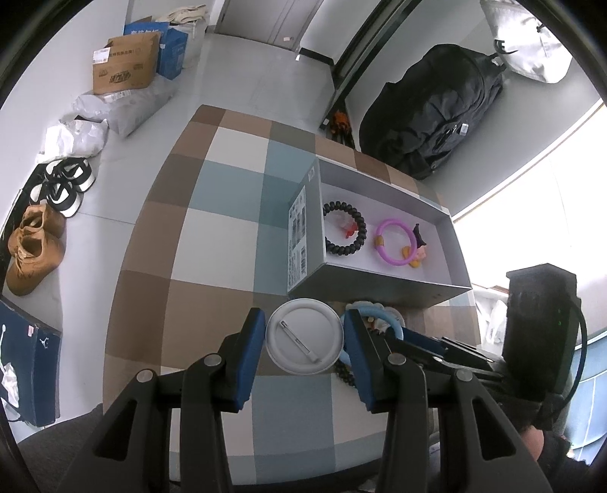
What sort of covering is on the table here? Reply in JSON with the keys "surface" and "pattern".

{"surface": "tablecloth", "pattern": "checkered"}

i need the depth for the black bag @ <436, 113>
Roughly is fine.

374 millimetres

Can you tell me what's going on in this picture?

A black and blue gripper holds a round white object above a checkered tabletop, next to an open grey box with hair ties inside.

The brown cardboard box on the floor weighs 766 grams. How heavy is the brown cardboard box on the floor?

The brown cardboard box weighs 766 grams.

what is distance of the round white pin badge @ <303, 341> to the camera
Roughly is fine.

113 millimetres

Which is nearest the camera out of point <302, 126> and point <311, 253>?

Point <311, 253>

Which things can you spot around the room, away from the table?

Shoes, cardboard boxes, plastic bags, a black bag, a door

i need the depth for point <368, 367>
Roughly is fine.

76 millimetres

